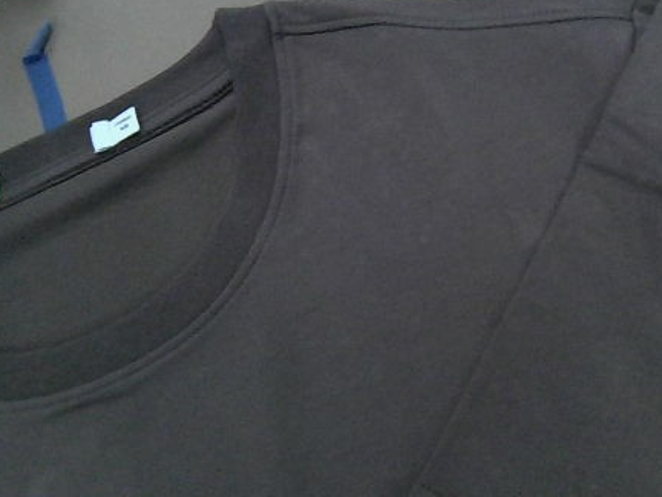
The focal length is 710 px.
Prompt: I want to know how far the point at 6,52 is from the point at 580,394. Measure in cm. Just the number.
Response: 25

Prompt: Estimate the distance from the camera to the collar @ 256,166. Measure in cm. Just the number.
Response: 26

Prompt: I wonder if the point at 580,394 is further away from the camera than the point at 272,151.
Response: No.

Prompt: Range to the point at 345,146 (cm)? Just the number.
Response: 25

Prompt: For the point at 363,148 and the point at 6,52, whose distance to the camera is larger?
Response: point at 6,52

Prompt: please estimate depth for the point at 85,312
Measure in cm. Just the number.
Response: 26

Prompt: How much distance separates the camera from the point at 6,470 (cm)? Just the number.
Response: 25

